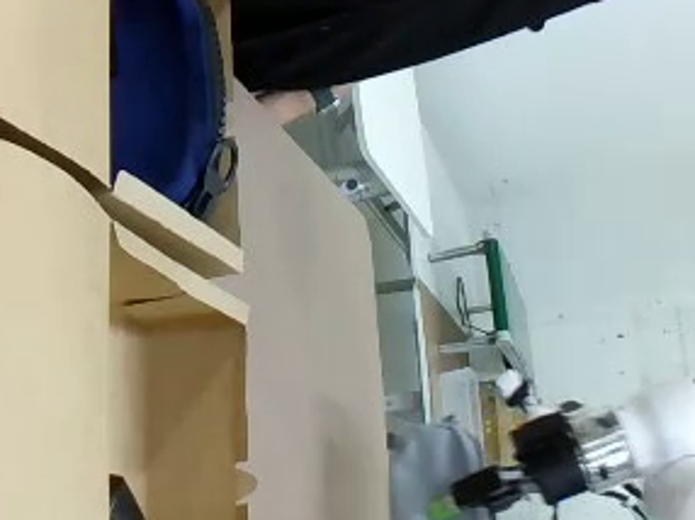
- what's the gap in depth from the navy pouch @ x=166, y=74 to the spot at pixel x=397, y=185
Report lengths in centimetres. Round it.
- 107 cm
- If I drew a straight line from the navy pouch @ x=166, y=74 to the spot at pixel x=397, y=185, how long would it be? Report lengths in centimetres. Round it.
- 110 cm
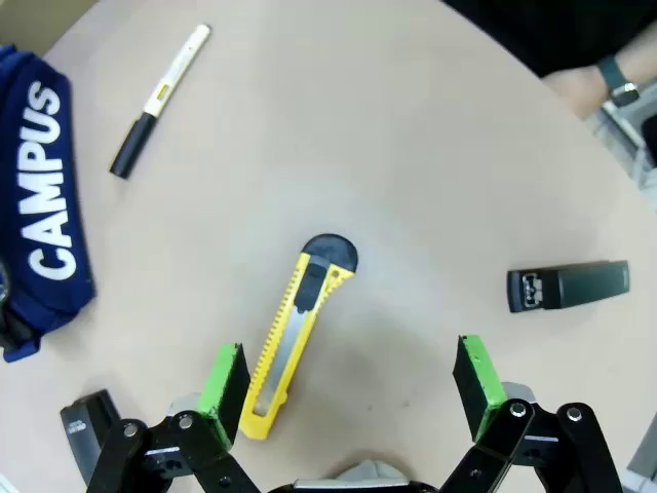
- what's the gap in depth from the spot at pixel x=568, y=277 to the spot at pixel x=148, y=29
Report lengths in centimetres. Round it.
- 3 cm
- If I drew a straight line from the yellow knife @ x=293, y=338 to the spot at pixel x=332, y=249, how long would it be? Report lengths in centimetres. Round it.
- 6 cm
